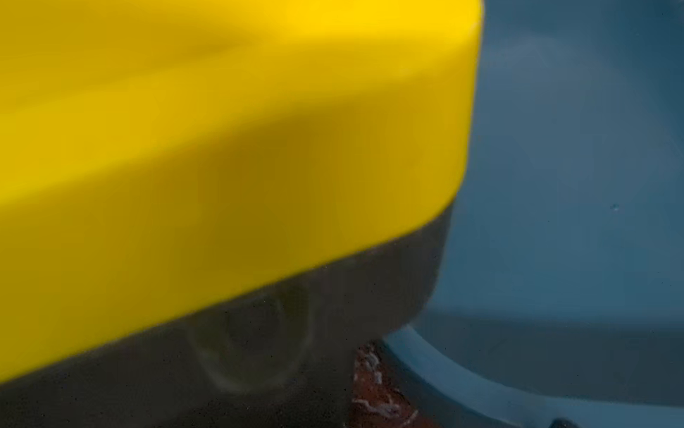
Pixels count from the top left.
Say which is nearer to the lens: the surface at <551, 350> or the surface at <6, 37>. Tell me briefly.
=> That would be the surface at <6, 37>.
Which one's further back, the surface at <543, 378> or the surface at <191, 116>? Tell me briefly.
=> The surface at <543, 378>, I'd say.
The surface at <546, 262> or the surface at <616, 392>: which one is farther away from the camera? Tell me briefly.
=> It's the surface at <546, 262>.
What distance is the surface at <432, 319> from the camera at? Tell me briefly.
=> It's roughly 19.8 cm from the lens.
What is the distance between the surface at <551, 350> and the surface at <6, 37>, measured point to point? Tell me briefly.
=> Just about 19.6 cm.
